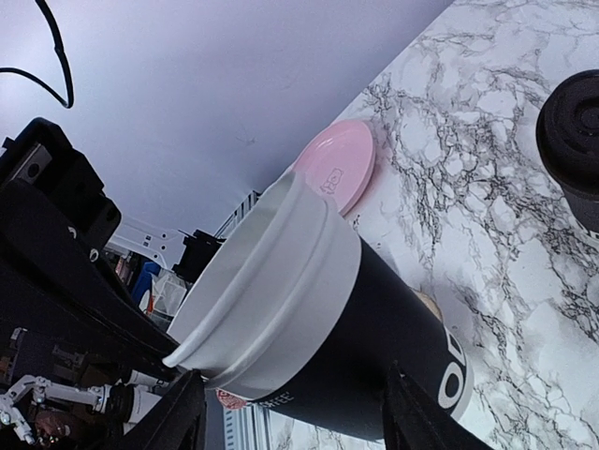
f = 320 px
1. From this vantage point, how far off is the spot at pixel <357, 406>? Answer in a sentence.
Looking through the camera, the spot at pixel <357, 406> is about 3.8 in away.
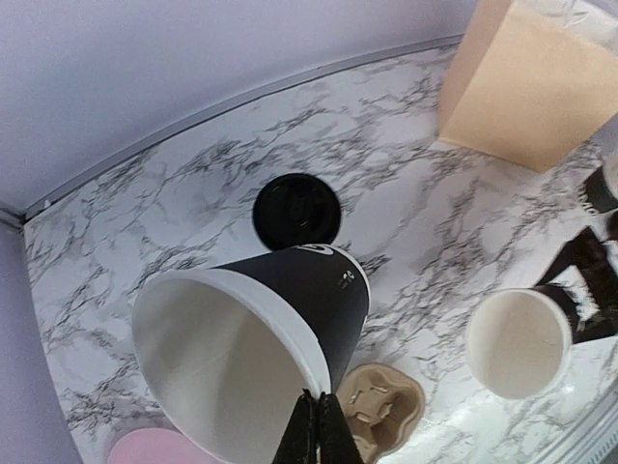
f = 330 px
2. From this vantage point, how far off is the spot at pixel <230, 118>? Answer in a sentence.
Looking through the camera, the spot at pixel <230, 118> is about 19.1 in away.
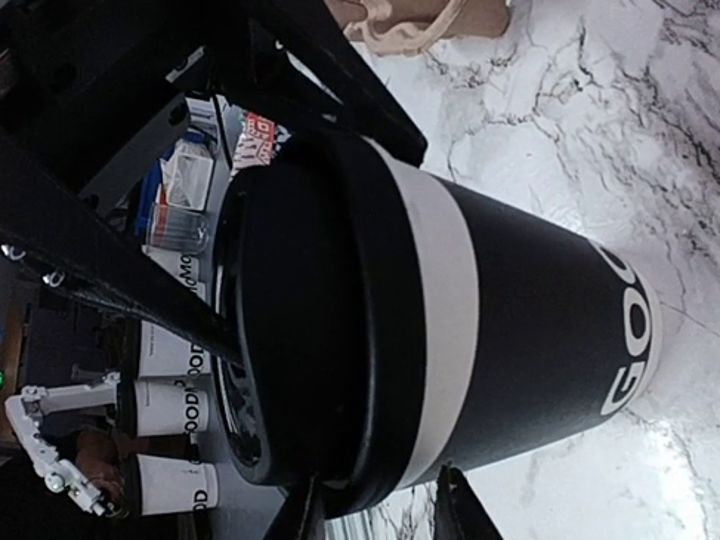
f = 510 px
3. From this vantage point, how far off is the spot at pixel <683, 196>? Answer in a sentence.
Looking through the camera, the spot at pixel <683, 196> is about 5.5 in away.
